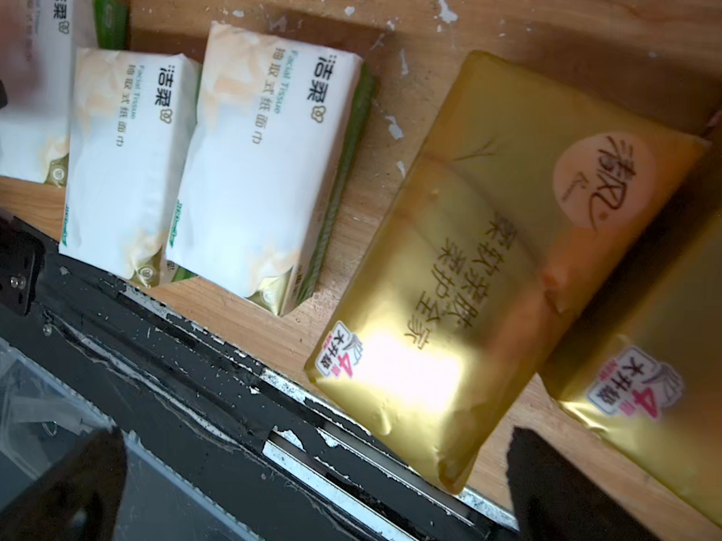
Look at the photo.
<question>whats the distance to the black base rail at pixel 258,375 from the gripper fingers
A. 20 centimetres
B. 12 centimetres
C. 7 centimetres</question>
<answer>A. 20 centimetres</answer>
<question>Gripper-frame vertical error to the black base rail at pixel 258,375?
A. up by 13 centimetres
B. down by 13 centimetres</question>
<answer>B. down by 13 centimetres</answer>
